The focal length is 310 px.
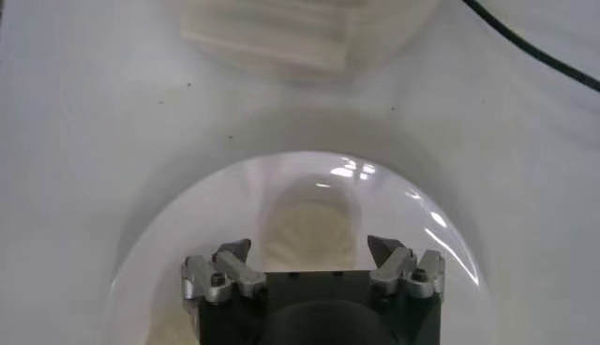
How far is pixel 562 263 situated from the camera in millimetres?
291

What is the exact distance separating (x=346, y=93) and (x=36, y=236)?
0.283 meters

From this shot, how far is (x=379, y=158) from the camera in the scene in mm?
281

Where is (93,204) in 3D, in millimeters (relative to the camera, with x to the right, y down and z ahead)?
(-171, 23, 251)

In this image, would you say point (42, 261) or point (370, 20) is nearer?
point (42, 261)

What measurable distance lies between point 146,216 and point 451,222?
0.263 meters

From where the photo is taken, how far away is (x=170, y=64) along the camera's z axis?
271mm

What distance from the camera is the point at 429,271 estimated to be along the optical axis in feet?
0.521

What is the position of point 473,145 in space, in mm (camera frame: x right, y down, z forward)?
(162, -29, 294)

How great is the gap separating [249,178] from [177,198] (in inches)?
2.24

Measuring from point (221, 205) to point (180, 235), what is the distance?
3.8cm

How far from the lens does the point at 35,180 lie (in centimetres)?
24.9

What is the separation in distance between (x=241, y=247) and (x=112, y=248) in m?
0.127

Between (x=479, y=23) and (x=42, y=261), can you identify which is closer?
(x=42, y=261)

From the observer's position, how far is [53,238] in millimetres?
245

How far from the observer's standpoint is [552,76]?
0.311 m

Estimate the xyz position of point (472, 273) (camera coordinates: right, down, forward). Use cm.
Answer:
(14.4, 8.3, 26.4)

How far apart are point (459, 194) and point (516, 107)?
10.8cm

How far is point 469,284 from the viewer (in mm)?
263

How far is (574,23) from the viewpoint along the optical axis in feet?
1.051
